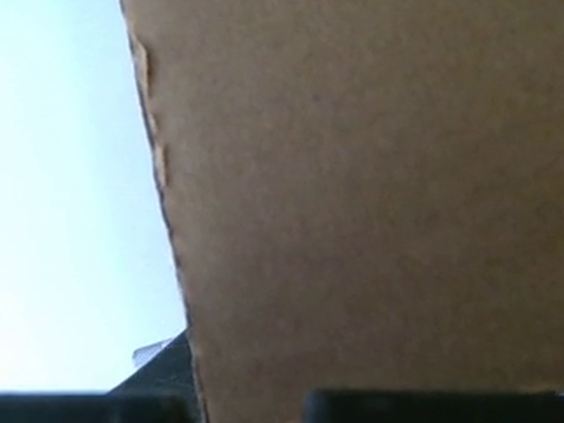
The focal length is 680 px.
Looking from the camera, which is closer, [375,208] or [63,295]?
[375,208]

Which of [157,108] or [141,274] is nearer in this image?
[157,108]

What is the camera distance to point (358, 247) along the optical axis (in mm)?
77

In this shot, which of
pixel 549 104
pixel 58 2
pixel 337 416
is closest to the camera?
pixel 337 416

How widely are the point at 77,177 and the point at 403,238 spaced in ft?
1.712

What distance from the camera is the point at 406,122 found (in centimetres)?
7.6

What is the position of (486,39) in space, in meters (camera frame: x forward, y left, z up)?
(0.075, -0.023, 0.019)

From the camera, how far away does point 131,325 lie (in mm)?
569

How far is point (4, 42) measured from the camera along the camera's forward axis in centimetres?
56.0

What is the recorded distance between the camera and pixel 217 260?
0.078 meters

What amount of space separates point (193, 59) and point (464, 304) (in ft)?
0.135

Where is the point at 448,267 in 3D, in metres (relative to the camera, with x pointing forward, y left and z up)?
(0.077, -0.019, -0.006)

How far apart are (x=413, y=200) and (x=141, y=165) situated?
50.5cm

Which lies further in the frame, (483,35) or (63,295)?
(63,295)

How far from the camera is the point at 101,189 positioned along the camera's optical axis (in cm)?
56.4

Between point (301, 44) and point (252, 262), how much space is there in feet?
0.083

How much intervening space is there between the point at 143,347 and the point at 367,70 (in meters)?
0.521

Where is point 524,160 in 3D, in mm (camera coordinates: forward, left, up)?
(75, -27, 6)

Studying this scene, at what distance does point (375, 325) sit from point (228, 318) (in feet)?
0.055

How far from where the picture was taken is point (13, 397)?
0.035 m

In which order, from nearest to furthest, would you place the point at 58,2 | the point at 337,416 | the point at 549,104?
the point at 337,416 < the point at 549,104 < the point at 58,2

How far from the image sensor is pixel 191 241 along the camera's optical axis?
0.078 m

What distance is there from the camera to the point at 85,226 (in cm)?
56.6
